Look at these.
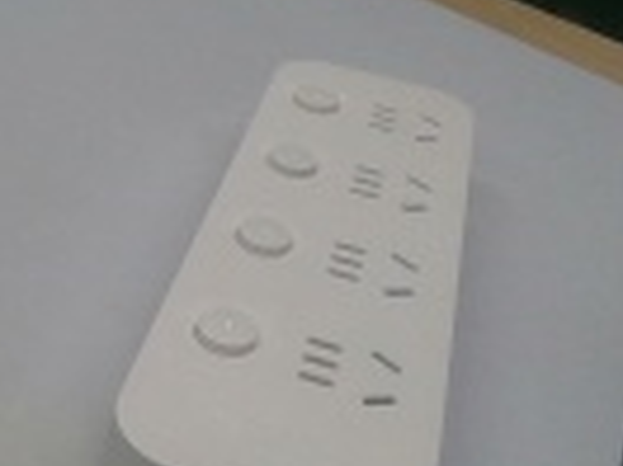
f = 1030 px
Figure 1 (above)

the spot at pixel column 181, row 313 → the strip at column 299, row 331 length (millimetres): 27
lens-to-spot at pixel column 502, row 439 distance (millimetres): 280
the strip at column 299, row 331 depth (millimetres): 241
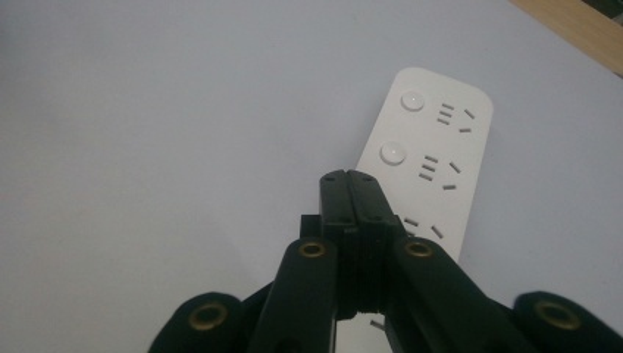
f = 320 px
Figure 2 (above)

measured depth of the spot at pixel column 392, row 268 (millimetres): 71
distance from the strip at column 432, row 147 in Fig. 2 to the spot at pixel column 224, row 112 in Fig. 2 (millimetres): 144
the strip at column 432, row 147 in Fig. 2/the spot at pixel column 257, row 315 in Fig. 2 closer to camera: spot at pixel column 257, row 315 in Fig. 2
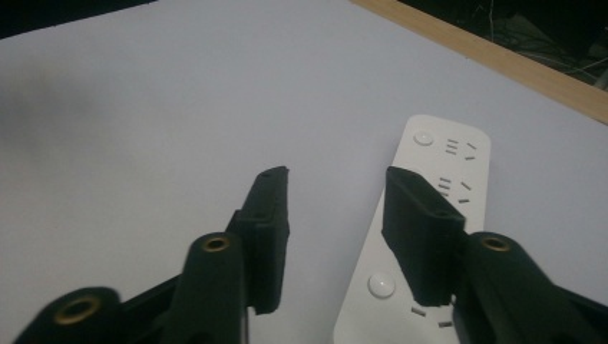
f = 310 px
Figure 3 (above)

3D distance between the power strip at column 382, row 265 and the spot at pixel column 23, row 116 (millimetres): 359
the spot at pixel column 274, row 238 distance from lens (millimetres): 73
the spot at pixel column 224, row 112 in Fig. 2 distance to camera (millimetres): 230
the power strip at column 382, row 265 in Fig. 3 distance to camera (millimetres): 178
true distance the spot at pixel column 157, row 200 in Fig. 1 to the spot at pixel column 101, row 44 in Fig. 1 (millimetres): 111
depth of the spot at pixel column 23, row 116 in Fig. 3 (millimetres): 303
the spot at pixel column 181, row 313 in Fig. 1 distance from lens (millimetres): 236
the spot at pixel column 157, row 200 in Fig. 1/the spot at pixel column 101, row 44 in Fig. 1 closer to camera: spot at pixel column 157, row 200 in Fig. 1
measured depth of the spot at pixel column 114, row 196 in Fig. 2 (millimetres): 199
